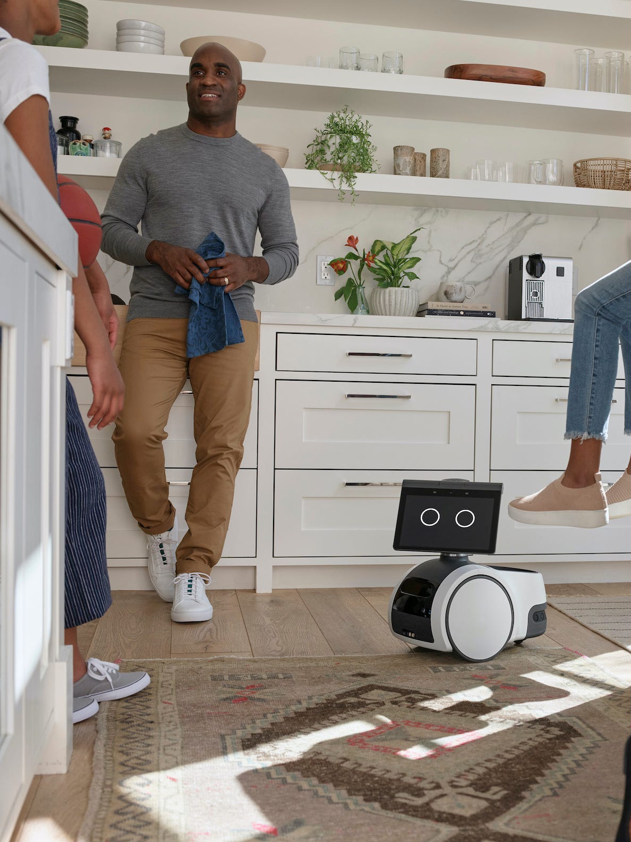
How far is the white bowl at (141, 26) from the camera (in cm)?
333.0
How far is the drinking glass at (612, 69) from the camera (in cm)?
380.1
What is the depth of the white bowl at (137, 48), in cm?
334.2
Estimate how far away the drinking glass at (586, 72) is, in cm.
383.4
